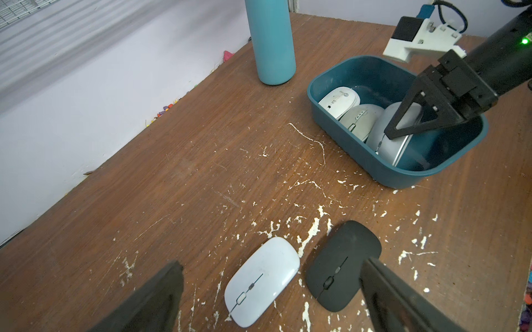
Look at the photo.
1. What's the range from the camera to the black mouse @ (342, 261)?
1. 111 centimeters 2. 24 centimeters 3. 51 centimeters
2. 24 centimeters
2. The flat white mouse @ (262, 280): how wide?
1. 10 centimeters 2. 6 centimeters
2. 6 centimeters
3. Tell me how far into the scene the storage box sits, measured from the camera.
1. 42 centimeters 2. 64 centimeters 3. 19 centimeters 4. 28 centimeters
4. 28 centimeters
4. checking depth order, the flat white mouse @ (262, 280) or the bench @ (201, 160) nearer the camera?
1. the flat white mouse 2. the bench
1. the flat white mouse
